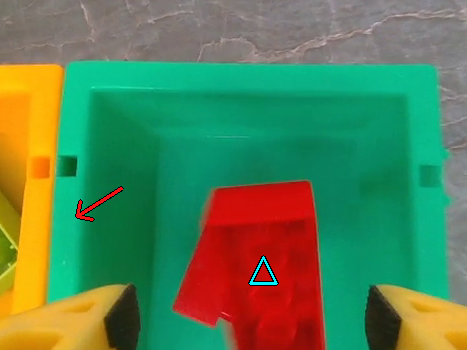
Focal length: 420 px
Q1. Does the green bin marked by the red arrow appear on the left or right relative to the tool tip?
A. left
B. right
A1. A

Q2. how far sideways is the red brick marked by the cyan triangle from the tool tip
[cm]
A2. 0.4 cm to the right.

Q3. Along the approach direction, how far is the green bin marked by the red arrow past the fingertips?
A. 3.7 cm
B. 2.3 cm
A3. A

